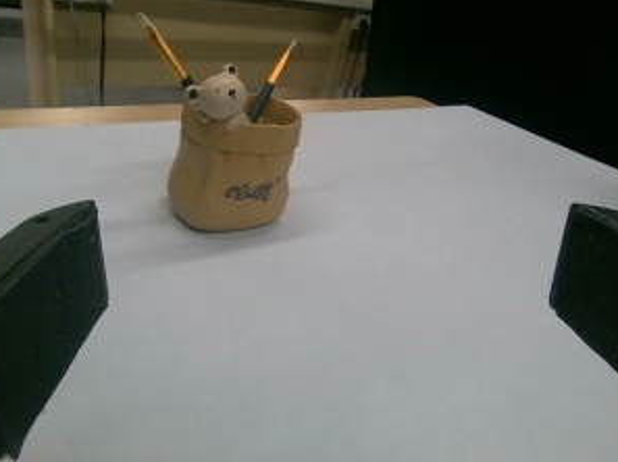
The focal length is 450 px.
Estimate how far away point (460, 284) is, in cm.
30.2
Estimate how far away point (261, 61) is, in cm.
183.5
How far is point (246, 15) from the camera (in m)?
1.693
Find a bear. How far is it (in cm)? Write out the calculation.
Pixel: (217, 98)
Edges: (208, 80), (236, 128)
Size in pixels = √((236 - 208)² + (128 - 80)²) = 56 px
Actual size ≈ 3.1 cm
Depth = focal length × actual size / size in pixels = 450 × 3.1 / 56 = 24.9 cm
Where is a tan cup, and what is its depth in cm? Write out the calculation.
Pixel: (227, 180)
Edges: (177, 153), (286, 173)
Size in pixels = √((286 - 177)² + (173 - 153)²) = 111 px
Actual size ≈ 7.1 cm
Depth = focal length × actual size / size in pixels = 450 × 7.1 / 111 = 28.8 cm
